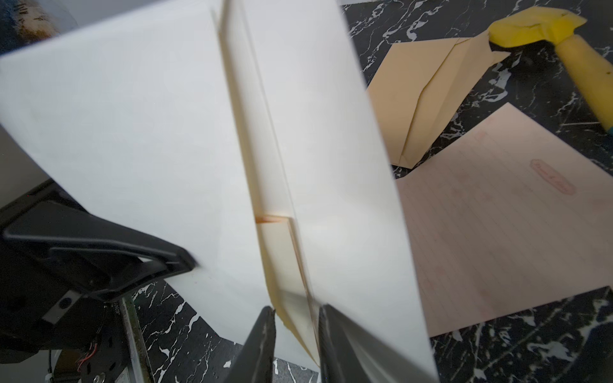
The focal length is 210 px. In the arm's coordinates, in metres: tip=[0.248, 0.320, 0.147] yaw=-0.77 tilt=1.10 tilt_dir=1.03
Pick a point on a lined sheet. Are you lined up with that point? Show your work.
Lined sheet: at (497, 232)
Where the gripper would land, going straight down: (357, 333)
Error right in the picture ≈ 0.131 m
Error up in the picture ≈ 0.069 m
Picture right, in the arm's axes = (cos(yaw), sin(yaw)) = (cos(-0.77), sin(-0.77)) = (0.718, -0.696)
Picture up, in the arm's axes = (-sin(yaw), cos(yaw)) = (0.696, 0.718)
Move = error right × picture right + error up × picture up = 0.131 × (0.718, -0.696) + 0.069 × (0.696, 0.718) = (0.142, -0.042) m
Target = tip + move = (0.248, 0.320) + (0.142, -0.042) = (0.390, 0.278) m
Length of the move = √(0.142² + (-0.042)²) = 0.148 m
Lined up (within 0.02 m)? 0.148 ≥ 0.02, so no
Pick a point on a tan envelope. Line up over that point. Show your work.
Tan envelope: at (427, 99)
Where the gripper would land, going straight down: (357, 333)
Error right in the picture ≈ 0.129 m
Error up in the picture ≈ 0.243 m
Picture right, in the arm's axes = (cos(yaw), sin(yaw)) = (cos(-0.77), sin(-0.77)) = (0.718, -0.696)
Picture up, in the arm's axes = (-sin(yaw), cos(yaw)) = (0.696, 0.718)
Move = error right × picture right + error up × picture up = 0.129 × (0.718, -0.696) + 0.243 × (0.696, 0.718) = (0.262, 0.085) m
Target = tip + move = (0.248, 0.320) + (0.262, 0.085) = (0.510, 0.405) m
Length of the move = √(0.262² + 0.085²) = 0.275 m
Lined up already (within 0.02 m)? 0.275 ≥ 0.02, so no
